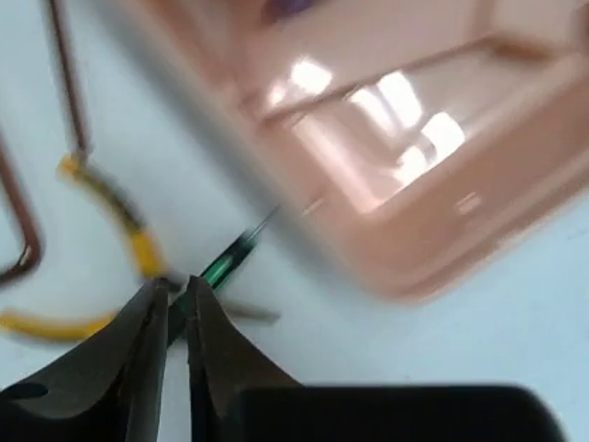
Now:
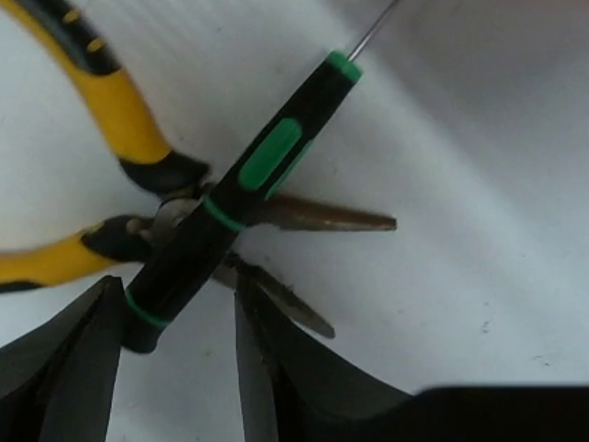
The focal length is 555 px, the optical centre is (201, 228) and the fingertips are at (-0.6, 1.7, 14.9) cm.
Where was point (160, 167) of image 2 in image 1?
[161, 277]
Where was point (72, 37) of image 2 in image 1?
[125, 214]
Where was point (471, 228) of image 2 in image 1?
[316, 325]
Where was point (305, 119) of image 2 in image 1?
[234, 257]
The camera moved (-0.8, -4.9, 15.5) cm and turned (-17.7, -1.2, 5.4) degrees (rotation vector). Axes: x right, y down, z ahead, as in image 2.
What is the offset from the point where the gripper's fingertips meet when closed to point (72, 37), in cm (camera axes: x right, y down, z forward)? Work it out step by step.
Match in image 1: (125, 214)
Lens distortion: small
Without the rotation = (125, 214) rotated by (17.7, 1.2, -5.4) degrees = (124, 43)
Disparity in x = 124 - 72 = 52 px
Pixels from centre = 124 - 201 = -77 px
Depth = (focal length * move right - pixels from centre * move ahead) / disparity = (555 * (-0.8) - (-77) * 15.5) / 52 = (-444 - (-1193.5)) / 52 = 749.5 / 52 = 14.4 cm
Right of the camera = (x - centre x) * depth / focal length = (72 - 201) * 14.4 / 555 = -3.3 cm
Down from the camera = (y - centre y) * depth / focal length = (37 - 228) * 14.4 / 555 = -5.0 cm
From the fingertips = (right, down, depth) - fingertips = (-3.3, -5.0, 14.4) - (-0.6, 1.7, 14.9) = (-2.7, -6.7, -0.5) cm
If I closed now, would that point be between the fingertips? no
